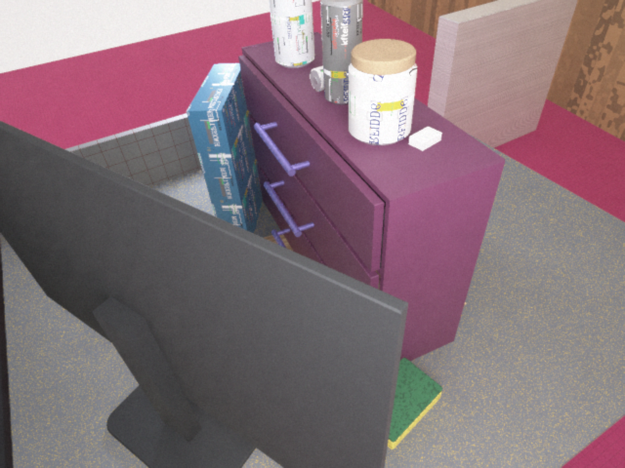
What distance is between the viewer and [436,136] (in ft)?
1.721

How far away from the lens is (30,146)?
0.352 m

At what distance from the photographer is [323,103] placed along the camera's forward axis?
62.7 cm

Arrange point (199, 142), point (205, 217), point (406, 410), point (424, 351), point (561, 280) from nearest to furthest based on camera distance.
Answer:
point (205, 217) < point (406, 410) < point (424, 351) < point (199, 142) < point (561, 280)

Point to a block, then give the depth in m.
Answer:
(425,138), 0.520 m

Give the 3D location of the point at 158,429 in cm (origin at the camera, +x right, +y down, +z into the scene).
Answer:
(-22.7, 28.9, 64.6)

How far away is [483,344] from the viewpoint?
2.401ft

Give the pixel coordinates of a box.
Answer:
(227, 146)

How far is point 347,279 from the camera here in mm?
222

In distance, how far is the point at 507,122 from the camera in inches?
102.71

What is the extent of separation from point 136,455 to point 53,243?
0.333 meters

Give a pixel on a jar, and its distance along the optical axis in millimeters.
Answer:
(381, 91), 484 millimeters

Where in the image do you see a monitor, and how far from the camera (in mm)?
(205, 320), 362 mm

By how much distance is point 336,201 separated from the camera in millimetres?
572

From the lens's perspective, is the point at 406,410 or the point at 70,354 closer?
the point at 406,410

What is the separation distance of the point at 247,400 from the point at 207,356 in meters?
0.060

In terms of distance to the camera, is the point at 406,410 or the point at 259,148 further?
the point at 259,148

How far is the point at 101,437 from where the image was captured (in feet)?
2.144

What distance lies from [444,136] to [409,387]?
1.204 feet

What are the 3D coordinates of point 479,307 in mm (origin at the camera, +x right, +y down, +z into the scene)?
(300, 133, 788)

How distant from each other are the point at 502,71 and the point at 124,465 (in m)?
2.437
